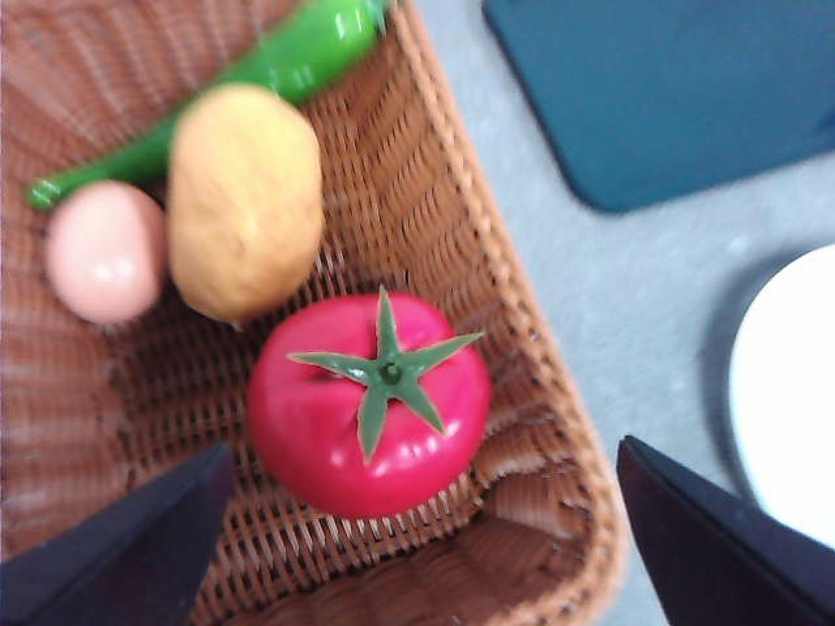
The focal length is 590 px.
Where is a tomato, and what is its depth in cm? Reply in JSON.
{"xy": [369, 403], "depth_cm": 18.2}
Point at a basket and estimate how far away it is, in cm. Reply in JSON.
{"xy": [517, 544], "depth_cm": 21.5}
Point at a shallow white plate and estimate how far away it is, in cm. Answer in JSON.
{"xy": [784, 346], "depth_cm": 29.3}
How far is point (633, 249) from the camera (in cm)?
30.7
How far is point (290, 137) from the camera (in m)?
0.225
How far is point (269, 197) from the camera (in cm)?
21.4
